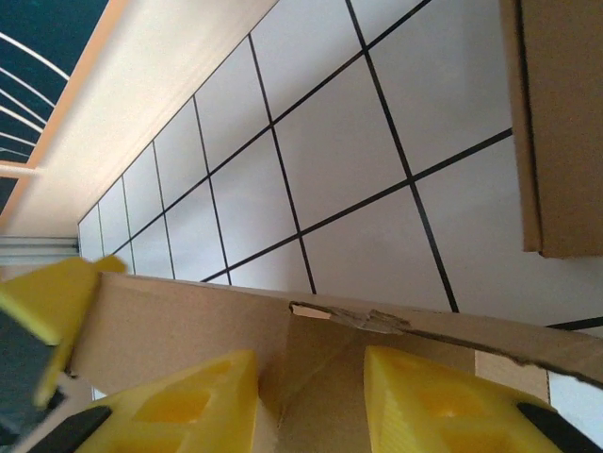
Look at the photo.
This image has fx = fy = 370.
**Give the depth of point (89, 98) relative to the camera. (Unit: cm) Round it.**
38 cm

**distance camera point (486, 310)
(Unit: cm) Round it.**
20 cm

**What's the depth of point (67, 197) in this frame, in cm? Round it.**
56 cm

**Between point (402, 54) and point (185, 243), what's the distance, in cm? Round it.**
29 cm

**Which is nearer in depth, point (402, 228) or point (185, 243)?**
Point (402, 228)

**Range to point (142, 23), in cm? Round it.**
31 cm

